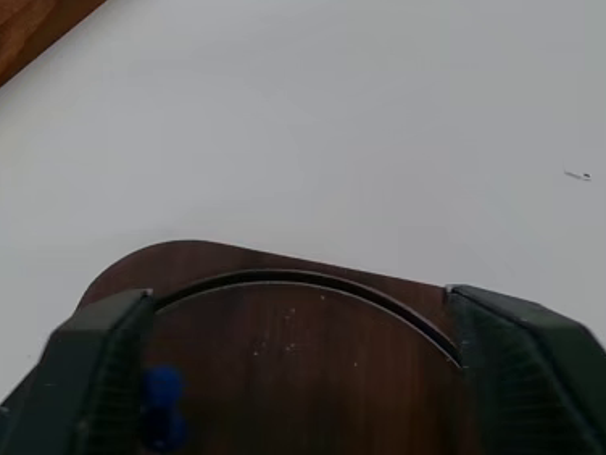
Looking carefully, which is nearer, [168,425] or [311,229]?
[168,425]

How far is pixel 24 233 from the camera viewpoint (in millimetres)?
142

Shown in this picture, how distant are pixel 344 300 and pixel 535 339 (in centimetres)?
4.7

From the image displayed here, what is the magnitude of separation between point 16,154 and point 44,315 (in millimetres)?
48

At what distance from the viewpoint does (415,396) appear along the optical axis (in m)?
0.115

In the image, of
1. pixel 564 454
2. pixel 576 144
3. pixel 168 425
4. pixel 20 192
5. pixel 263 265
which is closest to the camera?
pixel 564 454

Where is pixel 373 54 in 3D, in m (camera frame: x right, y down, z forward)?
(0.019, -0.049, 0.185)

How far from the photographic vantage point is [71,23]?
0.179 m

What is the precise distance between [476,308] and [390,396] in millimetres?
25

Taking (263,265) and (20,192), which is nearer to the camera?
(263,265)

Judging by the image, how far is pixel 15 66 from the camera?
166 mm

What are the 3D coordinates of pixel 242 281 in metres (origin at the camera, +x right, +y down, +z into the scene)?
(-0.012, 0.011, 0.125)

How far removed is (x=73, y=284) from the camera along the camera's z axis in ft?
0.446

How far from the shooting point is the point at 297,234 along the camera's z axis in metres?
0.149

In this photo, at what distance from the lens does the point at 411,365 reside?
4.64 inches

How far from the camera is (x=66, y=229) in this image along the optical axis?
0.144 metres

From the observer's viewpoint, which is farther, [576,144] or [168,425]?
[576,144]

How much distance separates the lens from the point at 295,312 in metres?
0.123

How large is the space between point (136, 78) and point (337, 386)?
105 millimetres

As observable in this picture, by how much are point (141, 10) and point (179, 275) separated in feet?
0.335

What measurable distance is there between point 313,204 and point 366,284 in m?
0.033

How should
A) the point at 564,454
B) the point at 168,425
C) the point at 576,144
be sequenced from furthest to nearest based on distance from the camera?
the point at 576,144, the point at 168,425, the point at 564,454

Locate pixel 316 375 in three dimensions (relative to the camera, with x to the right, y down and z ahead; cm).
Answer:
(0.2, 2.7, 11.6)
